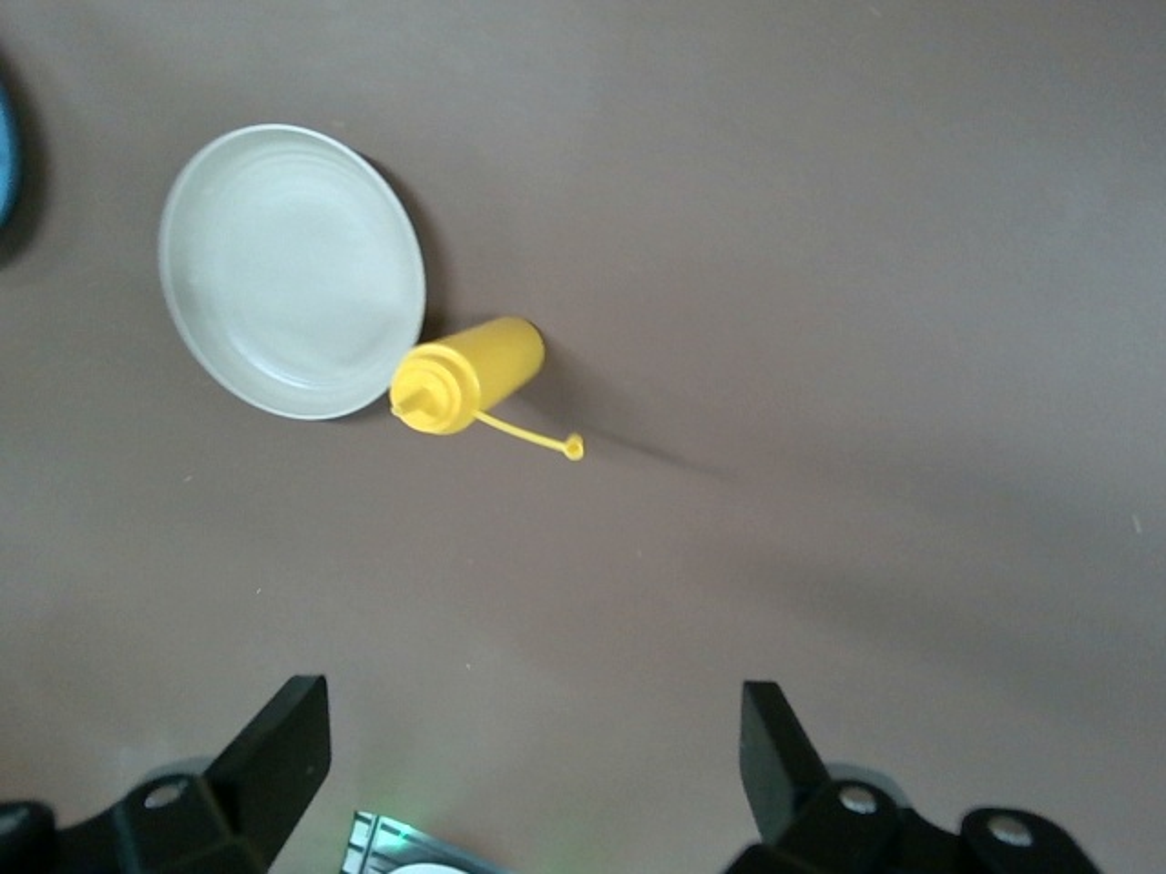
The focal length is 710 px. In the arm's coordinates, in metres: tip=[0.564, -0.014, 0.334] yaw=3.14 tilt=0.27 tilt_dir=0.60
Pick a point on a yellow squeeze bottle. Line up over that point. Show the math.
Yellow squeeze bottle: pixel (450, 377)
Where the gripper would land: (675, 398)
Gap right in the image ~ -0.100 m
Gap up in the image ~ 0.038 m
Image right, in the arm's axes = (cos(yaw), sin(yaw)) = (cos(3.14), sin(3.14)) = (-1.000, 0.002)
Image up, in the arm's axes = (-sin(yaw), cos(yaw)) = (-0.002, -1.000)
Move = gap right * image right + gap up * image up = -0.100 * (-1.000, 0.002) + 0.038 * (-0.002, -1.000) = (0.100, -0.038) m
Target = tip + move = (0.564, -0.014) + (0.100, -0.038) = (0.664, -0.052) m
Distance to move = sqrt(0.100**2 + (-0.038)**2) = 0.107 m
Lined up before moving (within 0.02 m)? 0.107 >= 0.02, so no
